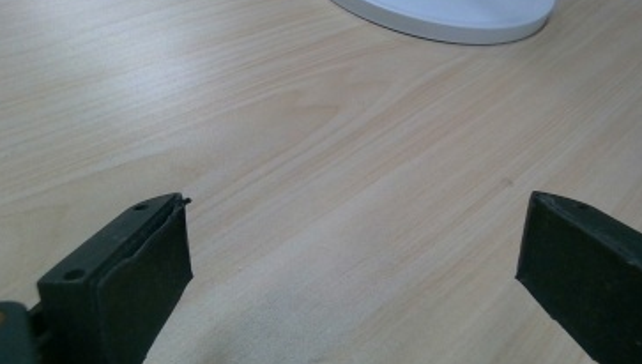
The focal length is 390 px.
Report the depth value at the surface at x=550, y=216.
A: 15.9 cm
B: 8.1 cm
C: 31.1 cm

B

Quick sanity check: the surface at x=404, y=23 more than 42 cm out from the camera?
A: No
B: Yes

A

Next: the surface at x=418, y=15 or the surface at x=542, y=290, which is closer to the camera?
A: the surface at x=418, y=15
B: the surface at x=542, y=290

B

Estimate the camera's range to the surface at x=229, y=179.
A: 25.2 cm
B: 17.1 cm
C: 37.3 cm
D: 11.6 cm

B

